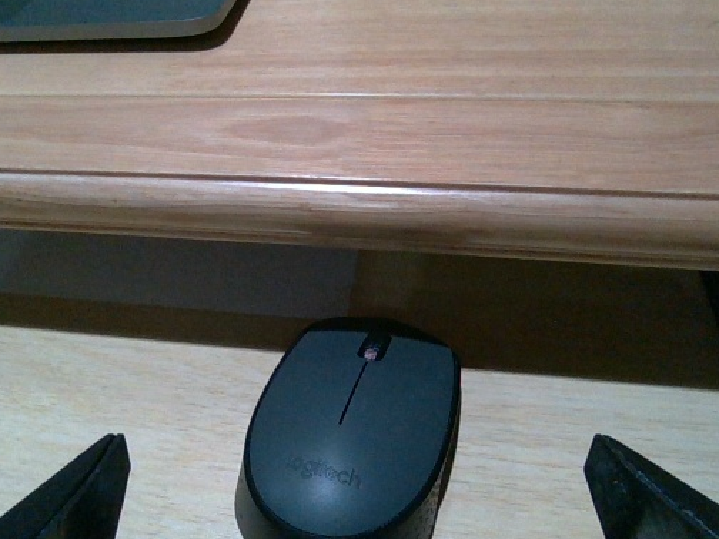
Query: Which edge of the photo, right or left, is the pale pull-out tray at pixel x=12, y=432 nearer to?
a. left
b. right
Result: a
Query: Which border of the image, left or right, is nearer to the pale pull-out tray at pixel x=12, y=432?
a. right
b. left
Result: b
